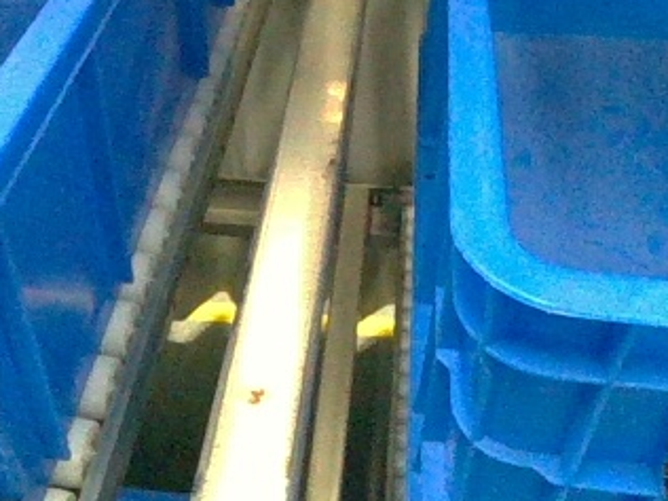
> Which of these is closer to the viewer: the surface at column 474, row 368 or the surface at column 244, row 483? Reply in plain English.
Looks like the surface at column 474, row 368.
> Taking depth into account, what's the distance between the surface at column 244, row 483 and the surface at column 474, row 368? [cm] Reply in plain English.
Close to 12.2 cm.
> I want the one farther from the camera, the surface at column 531, row 144 or the surface at column 58, row 3. Reply in plain English.
The surface at column 531, row 144 is further.
> Find the depth of the surface at column 485, row 400. [cm] Reply in plain English.
The camera is 25.3 cm from the surface at column 485, row 400.
> Compare the surface at column 9, row 366 with the surface at column 620, row 362: which one is closer to the camera? Reply in plain English.
It's the surface at column 620, row 362.
> How far from the surface at column 531, row 144 is the surface at column 485, row 400? [cm] Reply in plain English.
~33.2 cm
